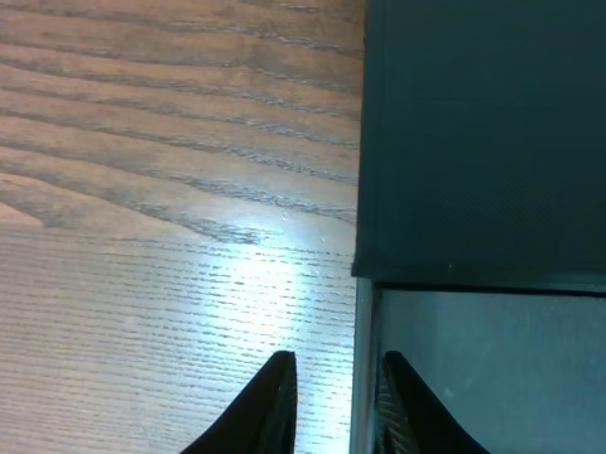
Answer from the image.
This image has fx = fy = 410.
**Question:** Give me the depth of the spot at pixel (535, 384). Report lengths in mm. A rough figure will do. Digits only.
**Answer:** 171

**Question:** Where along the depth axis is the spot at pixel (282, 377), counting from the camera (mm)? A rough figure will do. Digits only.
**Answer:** 79

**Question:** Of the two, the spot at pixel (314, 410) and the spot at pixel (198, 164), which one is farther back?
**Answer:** spot at pixel (314, 410)

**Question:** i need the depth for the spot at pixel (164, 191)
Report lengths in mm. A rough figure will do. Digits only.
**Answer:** 172

